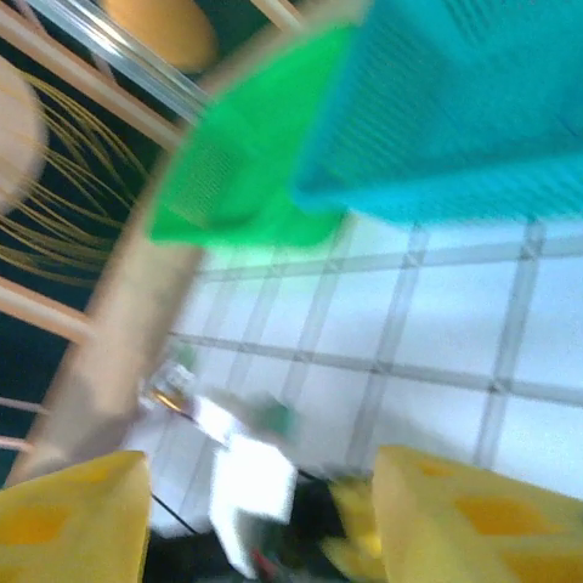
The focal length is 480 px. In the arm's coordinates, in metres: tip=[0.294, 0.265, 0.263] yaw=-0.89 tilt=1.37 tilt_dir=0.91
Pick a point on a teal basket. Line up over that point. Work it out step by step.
Teal basket: pixel (471, 109)
Going straight down, the gripper lands: right of the image
Error right in the image: about 0.065 m, after correcting for the viewing angle (in raw pixels, the point is left of the landing spot)
Error up in the image: about 0.388 m
Image right, in the arm's axes = (cos(yaw), sin(yaw)) = (cos(-0.89), sin(-0.89)) = (0.629, -0.777)
Image up, in the arm's axes = (-sin(yaw), cos(yaw)) = (0.777, 0.629)
Move = error right * image right + error up * image up = 0.065 * (0.629, -0.777) + 0.388 * (0.777, 0.629) = (0.342, 0.194) m
New position = tip + move = (0.294, 0.265) + (0.342, 0.194) = (0.636, 0.459) m
Distance to move = sqrt(0.342^2 + 0.194^2) = 0.393 m
Lined up to begin with (within 0.02 m)? 0.393 >= 0.02, so no
